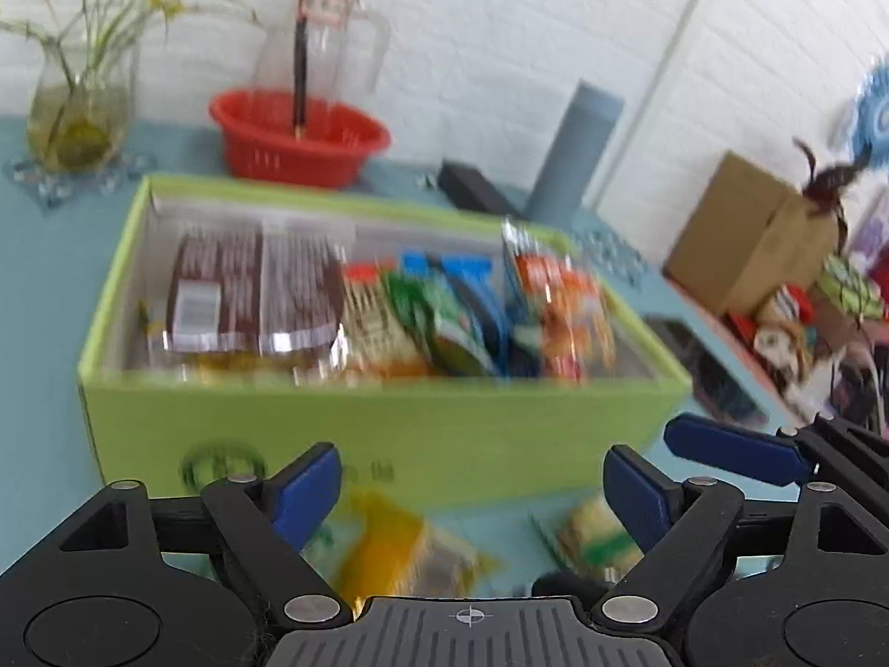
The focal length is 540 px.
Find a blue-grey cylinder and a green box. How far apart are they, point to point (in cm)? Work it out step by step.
Blue-grey cylinder: pixel (592, 115), depth ≈ 55.3 cm
Green box: pixel (431, 441), depth ≈ 21.9 cm
Gap in the image plane ≈ 31.4 cm
Depth gap = 55.3 - 21.9 = 33.4 cm
Straight-line distance = sqrt(gap in the image plane^2 + depth gap^2) = sqrt(31.4^2 + 33.4^2) = 45.8 cm
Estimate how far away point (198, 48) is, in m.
0.479
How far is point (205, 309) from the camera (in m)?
0.215
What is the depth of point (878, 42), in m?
0.772
